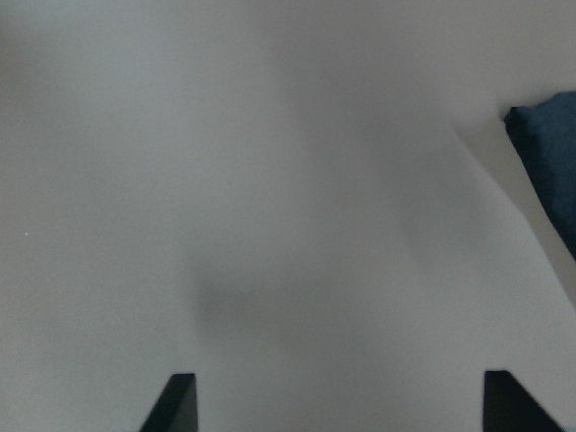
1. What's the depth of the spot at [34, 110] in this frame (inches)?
10.6 in
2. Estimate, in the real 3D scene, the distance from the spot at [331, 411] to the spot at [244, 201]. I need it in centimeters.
11.4 cm
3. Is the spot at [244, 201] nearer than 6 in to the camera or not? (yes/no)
No
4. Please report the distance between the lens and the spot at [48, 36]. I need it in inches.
11.1 in
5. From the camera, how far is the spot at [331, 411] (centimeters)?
22.5 cm
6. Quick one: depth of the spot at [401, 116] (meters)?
0.277 m
